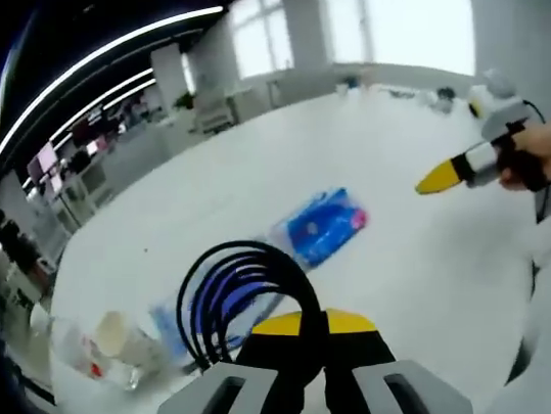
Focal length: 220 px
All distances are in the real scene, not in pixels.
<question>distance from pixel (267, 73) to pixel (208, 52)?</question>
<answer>234 centimetres</answer>
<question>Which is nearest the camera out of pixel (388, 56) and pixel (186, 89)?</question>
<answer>pixel (388, 56)</answer>
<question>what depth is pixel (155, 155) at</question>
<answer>113 centimetres</answer>
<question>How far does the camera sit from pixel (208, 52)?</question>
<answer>404 centimetres</answer>
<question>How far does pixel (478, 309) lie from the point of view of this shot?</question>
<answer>15 centimetres</answer>
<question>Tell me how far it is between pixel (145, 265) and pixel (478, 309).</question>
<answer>56 centimetres</answer>
